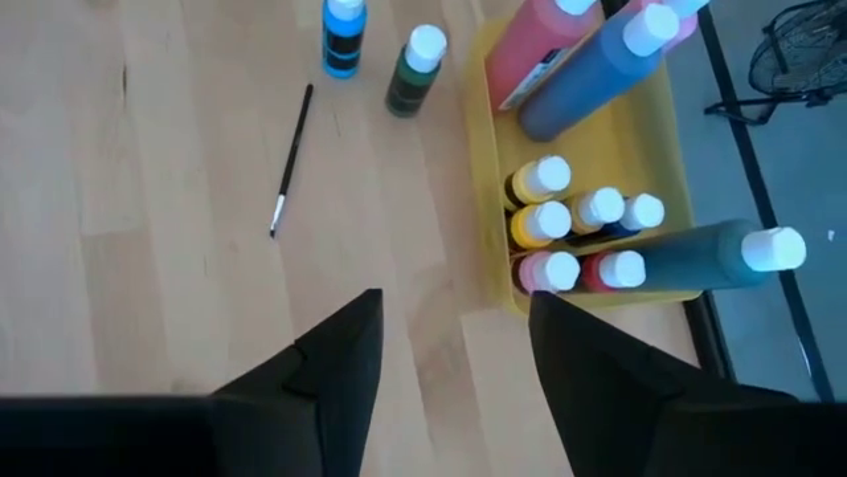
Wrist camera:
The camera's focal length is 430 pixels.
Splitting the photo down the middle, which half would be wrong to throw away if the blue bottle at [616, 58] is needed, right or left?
right
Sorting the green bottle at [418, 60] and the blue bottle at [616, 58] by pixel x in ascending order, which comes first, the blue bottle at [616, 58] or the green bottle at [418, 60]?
the green bottle
